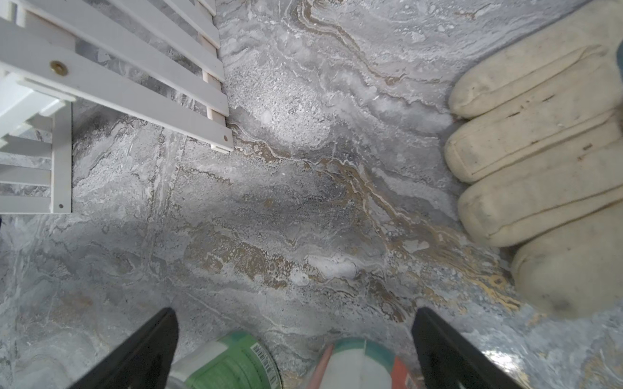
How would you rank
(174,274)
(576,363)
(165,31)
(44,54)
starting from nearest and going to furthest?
(44,54), (576,363), (165,31), (174,274)

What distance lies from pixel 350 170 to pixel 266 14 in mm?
175

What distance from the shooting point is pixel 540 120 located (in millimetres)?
150

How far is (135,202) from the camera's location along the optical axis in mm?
288

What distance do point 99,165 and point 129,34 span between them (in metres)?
0.245

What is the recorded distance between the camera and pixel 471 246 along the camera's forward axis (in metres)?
0.170

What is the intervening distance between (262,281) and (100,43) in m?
0.194

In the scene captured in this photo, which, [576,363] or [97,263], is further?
[97,263]

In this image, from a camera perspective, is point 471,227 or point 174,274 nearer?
point 471,227

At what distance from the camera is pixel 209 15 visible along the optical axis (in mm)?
254

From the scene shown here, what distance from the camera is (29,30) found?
106 millimetres

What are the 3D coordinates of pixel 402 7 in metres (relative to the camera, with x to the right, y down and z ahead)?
(0.072, -0.140, 0.194)

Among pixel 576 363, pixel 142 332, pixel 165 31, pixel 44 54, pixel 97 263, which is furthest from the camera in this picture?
pixel 97 263

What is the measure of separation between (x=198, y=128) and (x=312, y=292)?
6.20 inches

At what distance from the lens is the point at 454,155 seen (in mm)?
163

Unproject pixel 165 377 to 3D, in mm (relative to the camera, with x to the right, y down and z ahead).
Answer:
(-52, 60, 86)

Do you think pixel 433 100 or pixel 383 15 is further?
pixel 383 15

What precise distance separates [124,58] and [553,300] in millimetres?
279

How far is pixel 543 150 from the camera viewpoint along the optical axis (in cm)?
15.1

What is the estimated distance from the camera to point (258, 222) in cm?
22.7

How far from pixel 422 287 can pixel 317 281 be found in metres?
0.077

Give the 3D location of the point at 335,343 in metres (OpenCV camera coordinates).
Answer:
(0.017, 0.103, 0.187)

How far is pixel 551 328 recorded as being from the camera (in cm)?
15.5
